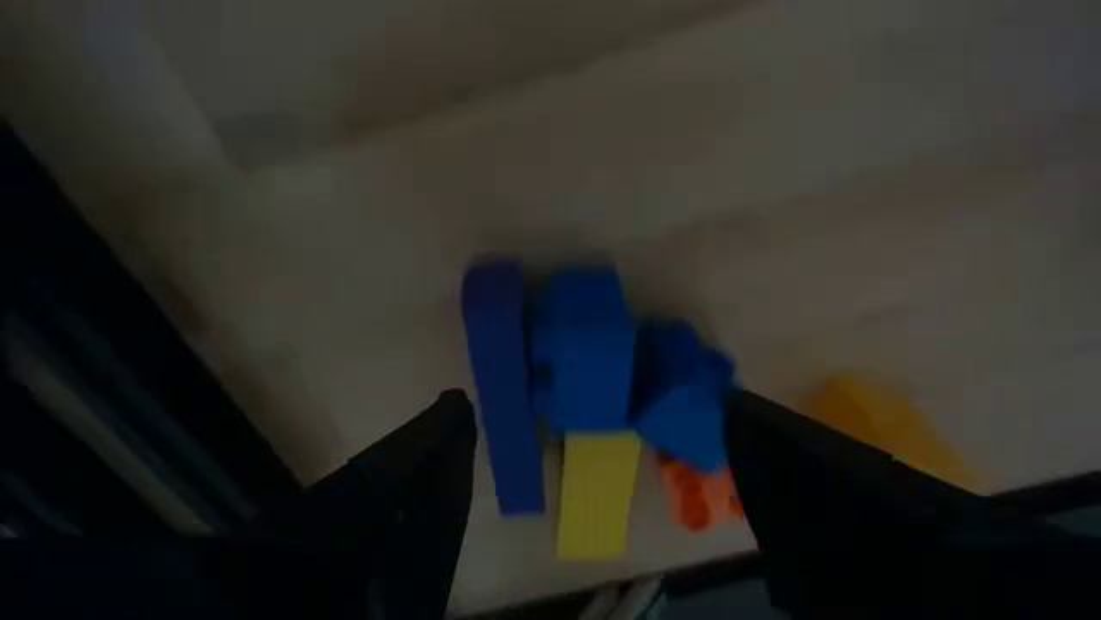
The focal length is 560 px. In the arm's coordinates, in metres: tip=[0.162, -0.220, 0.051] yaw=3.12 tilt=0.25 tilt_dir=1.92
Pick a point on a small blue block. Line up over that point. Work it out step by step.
Small blue block: at (682, 371)
Where the gripper would land: (586, 330)
Offset right in the picture ≈ 0.026 m
Offset up in the picture ≈ -0.017 m
Picture right, in the arm's axes = (cos(yaw), sin(yaw)) = (cos(3.12), sin(3.12)) = (-1.000, 0.022)
Picture up, in the arm's axes = (-sin(yaw), cos(yaw)) = (-0.022, -1.000)
Move = offset right × picture right + offset up × picture up = 0.026 × (-1.000, 0.022) + (-0.017) × (-0.022, -1.000) = (-0.026, 0.018) m
New position = tip + move = (0.162, -0.220) + (-0.026, 0.018) = (0.136, -0.202) m
Distance to move = √((-0.026)² + 0.018²) = 0.032 m
Lined up before moving (within 0.02 m)? 0.032 ≥ 0.02, so no
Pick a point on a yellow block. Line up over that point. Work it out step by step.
Yellow block: at (602, 455)
Where the gripper would land: (586, 330)
Offset right in the picture ≈ 0.008 m
Offset up in the picture ≈ -0.055 m
Picture right, in the arm's axes = (cos(yaw), sin(yaw)) = (cos(3.12), sin(3.12)) = (-1.000, 0.022)
Picture up, in the arm's axes = (-sin(yaw), cos(yaw)) = (-0.022, -1.000)
Move = offset right × picture right + offset up × picture up = 0.008 × (-1.000, 0.022) + (-0.055) × (-0.022, -1.000) = (-0.007, 0.055) m
New position = tip + move = (0.162, -0.220) + (-0.007, 0.055) = (0.155, -0.165) m
Distance to move = √((-0.007)² + 0.055²) = 0.055 m
Lined up before moving (within 0.02 m)? 0.055 ≥ 0.02, so no
